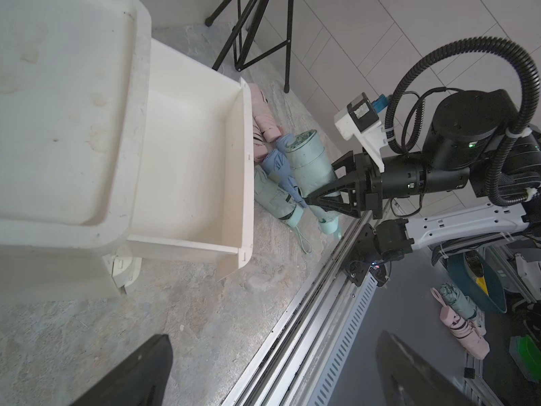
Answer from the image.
Question: Is the camera more than 30 inches away from the mint green umbrella near (307, 158)?
Answer: no

Question: distance camera point (85, 63)
Answer: 8.6 inches or so.

Question: Find the distance between point (25, 184) and the camera.
Answer: That's 6.4 inches.

Question: Tell me which of point (215, 21) and point (109, 183) is more distant from the lens.
Answer: I think point (215, 21).

Question: Now determine: point (53, 381) or point (185, 247), which is farther from the camera?
Answer: I'd go with point (53, 381).

Question: Find the distance between point (179, 288) and the camera.
Answer: The camera is 15.5 inches from point (179, 288).

